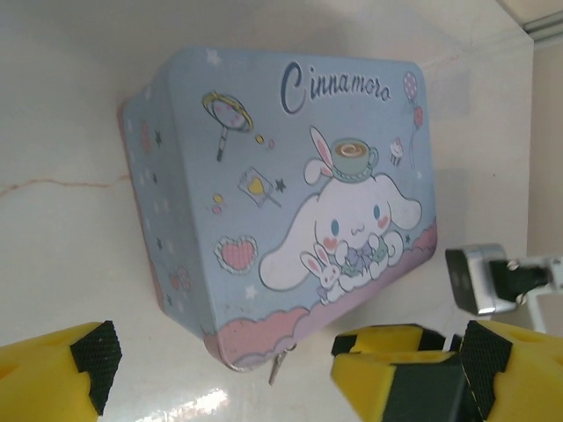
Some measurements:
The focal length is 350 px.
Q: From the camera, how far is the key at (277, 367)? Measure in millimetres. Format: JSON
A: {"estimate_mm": 245}
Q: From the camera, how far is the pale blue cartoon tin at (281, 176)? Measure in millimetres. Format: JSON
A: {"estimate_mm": 146}
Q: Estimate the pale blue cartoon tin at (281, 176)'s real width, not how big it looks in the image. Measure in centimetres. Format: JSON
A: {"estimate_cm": 12.7}
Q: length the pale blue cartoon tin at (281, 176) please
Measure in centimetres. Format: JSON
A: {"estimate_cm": 17.8}
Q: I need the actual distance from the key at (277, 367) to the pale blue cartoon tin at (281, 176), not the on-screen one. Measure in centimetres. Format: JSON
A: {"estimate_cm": 16.0}
